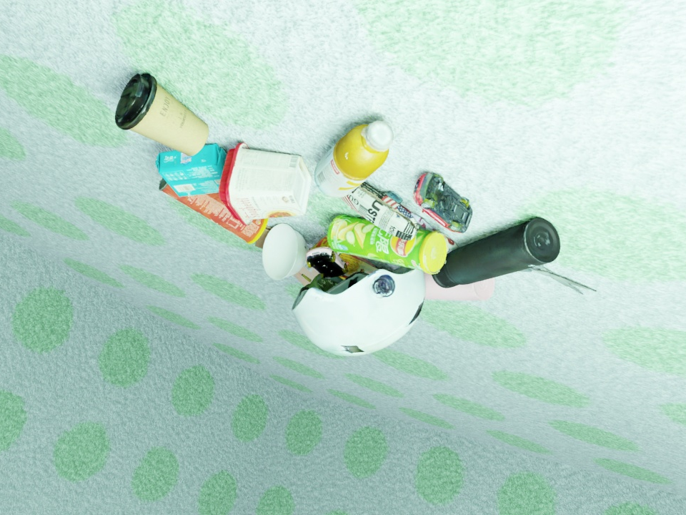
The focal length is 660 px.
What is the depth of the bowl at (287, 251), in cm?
138.1
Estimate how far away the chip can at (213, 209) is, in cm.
129.5
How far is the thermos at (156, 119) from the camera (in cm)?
101.7
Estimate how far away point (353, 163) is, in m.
0.89
